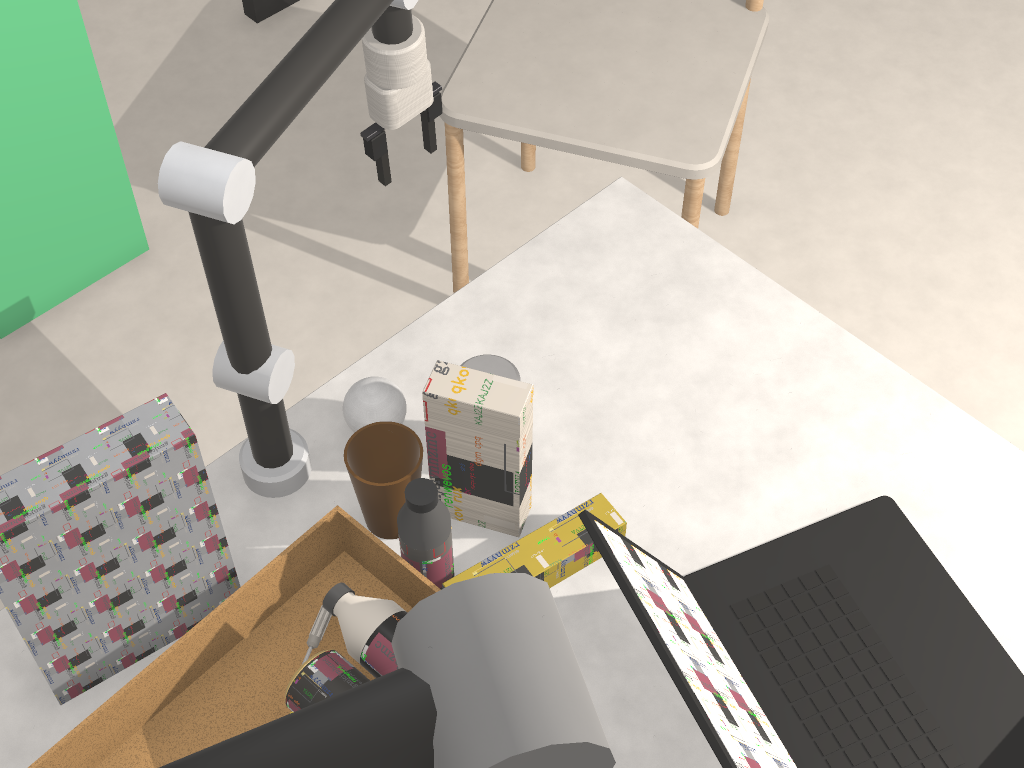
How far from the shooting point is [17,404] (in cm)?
237.6

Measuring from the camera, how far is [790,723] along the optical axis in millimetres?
1291

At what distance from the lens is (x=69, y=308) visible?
2509 mm

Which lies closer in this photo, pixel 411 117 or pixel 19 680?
pixel 19 680

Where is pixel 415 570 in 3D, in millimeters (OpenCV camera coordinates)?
(-90, 173, 1319)

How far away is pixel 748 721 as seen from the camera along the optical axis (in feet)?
3.97

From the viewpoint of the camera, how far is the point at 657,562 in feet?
4.35

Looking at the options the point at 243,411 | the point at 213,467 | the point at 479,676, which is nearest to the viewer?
the point at 479,676

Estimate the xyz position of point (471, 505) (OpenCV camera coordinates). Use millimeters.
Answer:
(-40, 121, 1411)

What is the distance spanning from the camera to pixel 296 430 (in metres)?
1.51

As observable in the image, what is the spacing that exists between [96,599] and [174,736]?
6.05 inches

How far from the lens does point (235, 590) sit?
136.2cm

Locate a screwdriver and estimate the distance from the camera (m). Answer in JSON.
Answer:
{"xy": [317, 631], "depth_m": 1.347}

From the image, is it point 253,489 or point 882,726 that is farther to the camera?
point 253,489

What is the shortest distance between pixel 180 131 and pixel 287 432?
60.73 inches

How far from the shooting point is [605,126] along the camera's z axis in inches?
83.37

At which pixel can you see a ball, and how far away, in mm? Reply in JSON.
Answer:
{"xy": [373, 403], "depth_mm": 1456}

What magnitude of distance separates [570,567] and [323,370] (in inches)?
44.03

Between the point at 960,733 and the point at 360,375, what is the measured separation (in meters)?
0.71
